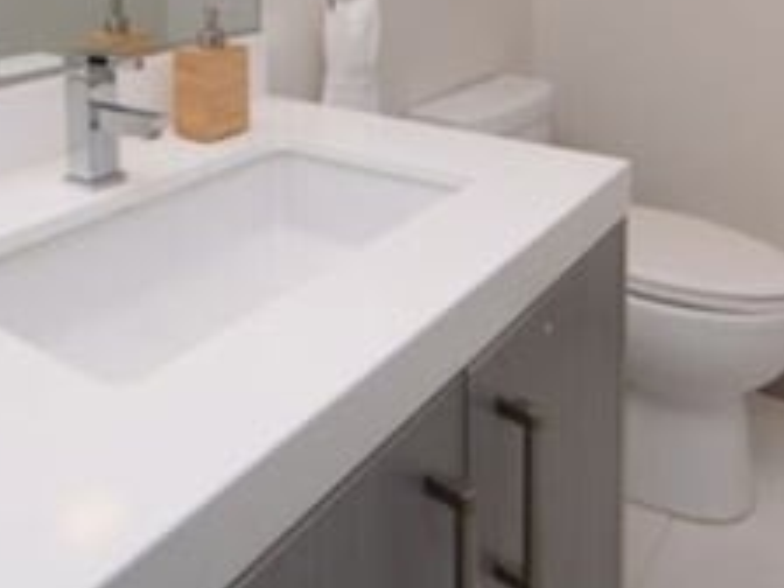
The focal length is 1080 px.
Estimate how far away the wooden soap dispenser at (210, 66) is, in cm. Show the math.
Opposite edges: (212, 5), (211, 143)
True size ≈ 17.4 cm
Size in the image = √((212 − 211)² + (143 − 5)²) = 138 px
Distance = focal length × true size ÷ size in the image = 1080 × 17.4 ÷ 138 = 136.2 cm
